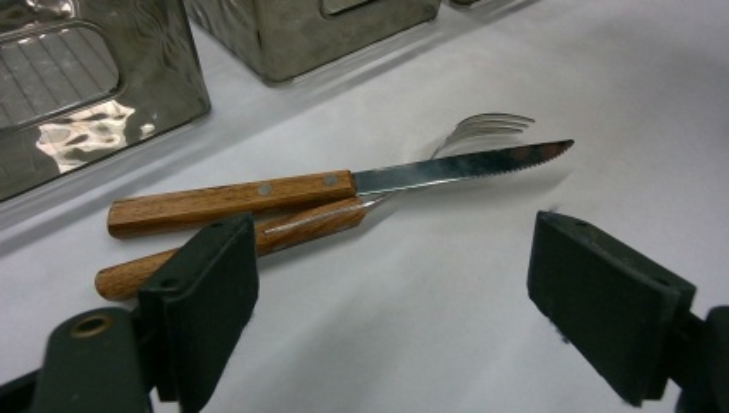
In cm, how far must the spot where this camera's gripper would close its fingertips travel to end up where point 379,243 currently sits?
4.7

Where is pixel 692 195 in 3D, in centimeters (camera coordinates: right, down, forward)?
(17.0, -0.6, 19.2)

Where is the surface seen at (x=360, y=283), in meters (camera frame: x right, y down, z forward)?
(-0.002, 0.030, 0.148)

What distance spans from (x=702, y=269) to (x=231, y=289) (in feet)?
0.653

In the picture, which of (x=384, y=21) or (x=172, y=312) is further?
(x=384, y=21)

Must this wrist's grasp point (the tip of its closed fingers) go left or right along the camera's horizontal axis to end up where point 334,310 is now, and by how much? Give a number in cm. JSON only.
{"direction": "left", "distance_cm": 2.1}

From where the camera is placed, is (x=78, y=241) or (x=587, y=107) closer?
(x=78, y=241)

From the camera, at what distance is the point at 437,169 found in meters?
0.166

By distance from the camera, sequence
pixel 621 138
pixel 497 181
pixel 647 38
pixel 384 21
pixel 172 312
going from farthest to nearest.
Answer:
pixel 647 38 > pixel 384 21 > pixel 621 138 > pixel 497 181 > pixel 172 312

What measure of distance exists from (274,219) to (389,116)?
0.304 ft

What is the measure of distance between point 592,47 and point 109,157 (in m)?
0.321

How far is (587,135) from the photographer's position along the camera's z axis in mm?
215

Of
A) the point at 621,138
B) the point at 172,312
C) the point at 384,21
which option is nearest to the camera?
the point at 172,312

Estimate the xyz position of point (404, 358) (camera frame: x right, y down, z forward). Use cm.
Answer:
(1.4, 5.4, 13.2)

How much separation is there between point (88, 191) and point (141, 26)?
0.074 meters

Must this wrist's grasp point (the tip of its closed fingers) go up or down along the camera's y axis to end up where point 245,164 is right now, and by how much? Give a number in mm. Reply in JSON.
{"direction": "up", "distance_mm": 28}

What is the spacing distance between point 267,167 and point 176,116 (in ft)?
0.169

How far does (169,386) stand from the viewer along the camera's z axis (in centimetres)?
6.4

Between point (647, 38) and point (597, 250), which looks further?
point (647, 38)

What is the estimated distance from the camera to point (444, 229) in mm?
167

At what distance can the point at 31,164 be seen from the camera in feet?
0.488

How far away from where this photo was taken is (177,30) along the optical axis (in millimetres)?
155

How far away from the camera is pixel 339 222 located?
0.152 m

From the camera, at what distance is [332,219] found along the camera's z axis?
15.1 cm

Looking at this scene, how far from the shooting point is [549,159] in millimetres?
170

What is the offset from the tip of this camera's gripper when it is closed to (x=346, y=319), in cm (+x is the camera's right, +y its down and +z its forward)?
(-1.6, 3.4, 2.5)

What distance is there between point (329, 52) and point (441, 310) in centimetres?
16.1
